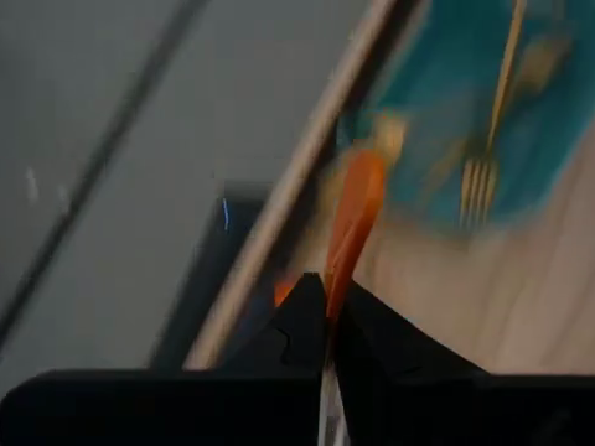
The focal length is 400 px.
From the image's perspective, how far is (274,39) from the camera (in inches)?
58.13

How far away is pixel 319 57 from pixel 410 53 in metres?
1.120

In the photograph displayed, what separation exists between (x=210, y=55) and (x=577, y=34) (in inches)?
55.78

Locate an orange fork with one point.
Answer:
(350, 222)

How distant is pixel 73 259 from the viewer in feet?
4.489

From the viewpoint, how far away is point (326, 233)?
0.364m

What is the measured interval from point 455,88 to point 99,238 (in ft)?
4.284

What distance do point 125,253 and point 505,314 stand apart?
1258mm

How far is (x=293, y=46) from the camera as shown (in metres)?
1.446

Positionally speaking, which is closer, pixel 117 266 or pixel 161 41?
pixel 117 266

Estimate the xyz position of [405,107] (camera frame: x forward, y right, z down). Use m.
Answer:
(0.382, 0.103, -0.110)

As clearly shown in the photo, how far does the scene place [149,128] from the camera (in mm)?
1473

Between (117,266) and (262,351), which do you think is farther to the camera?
(117,266)

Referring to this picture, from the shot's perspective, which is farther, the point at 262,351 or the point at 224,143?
the point at 224,143

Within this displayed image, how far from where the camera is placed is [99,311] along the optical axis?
4.231ft

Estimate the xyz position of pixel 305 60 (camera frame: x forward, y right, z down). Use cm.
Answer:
(141.7, 2.7, -57.4)

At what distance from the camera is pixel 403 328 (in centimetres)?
7.3

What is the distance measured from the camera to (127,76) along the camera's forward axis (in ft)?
5.167
